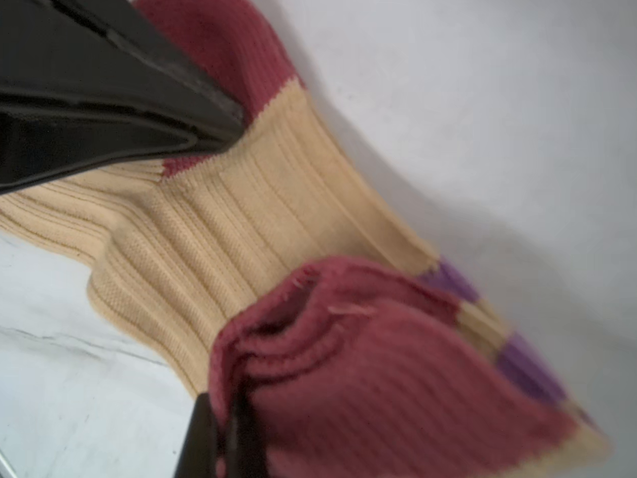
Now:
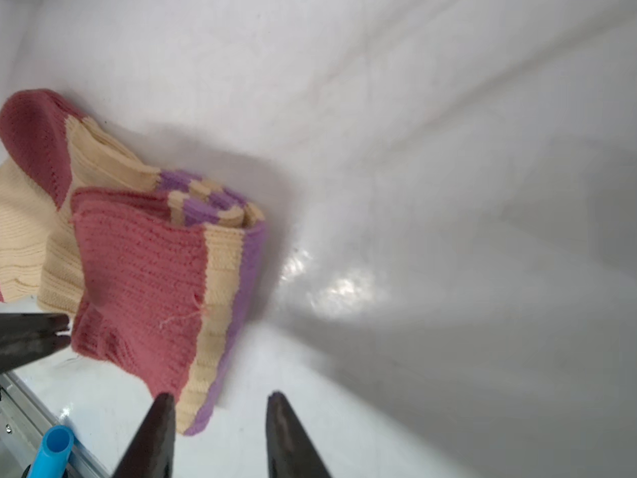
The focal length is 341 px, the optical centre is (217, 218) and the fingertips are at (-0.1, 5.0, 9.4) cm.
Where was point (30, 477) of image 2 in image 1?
out of view
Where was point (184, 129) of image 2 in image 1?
[492, 223]
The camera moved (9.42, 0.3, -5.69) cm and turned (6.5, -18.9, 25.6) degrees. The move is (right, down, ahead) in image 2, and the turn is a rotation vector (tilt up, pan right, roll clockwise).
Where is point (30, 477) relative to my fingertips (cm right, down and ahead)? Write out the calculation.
Same point in image 1: out of view, so can't triangulate
Depth ≈ 25.7 cm
Right of the camera ≈ -14.1 cm
Down from the camera ≈ 18.4 cm
Offset = (right, down, depth) − fingertips = (-14.1, 18.4, 25.7) − (-0.1, 5.0, 9.4) = (-14.0, 13.4, 16.3) cm
Would closing now pinch that exact spot? no
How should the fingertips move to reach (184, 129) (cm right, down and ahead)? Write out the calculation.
Same point in image 1: (492, 223)
Lens distortion: small
Without the rotation = (492, 223) rotated by (-6.5, 18.9, -25.6) degrees = (714, 70)
Shift in x = 714 − 184 = 530 px
Pixels from centre = 714 − 217 = 497 px
Depth = (focal length × move right − pixels from centre × move ahead) ÷ shift = (341 × 9.42 − 497 × (-5.69)) ÷ 530 = (3212.22 − (-2827.93)) ÷ 530 = 6040.15 ÷ 530 = 11.4 cm
Right of the camera ≈ -1.1 cm
Down from the camera ≈ -2.8 cm
Offset = (right, down, depth) − fingertips = (-1.1, -2.8, 11.4) − (-0.1, 5.0, 9.4) = (-1.0, -7.8, 2.0) cm
Would closing now pinch that exact spot? no
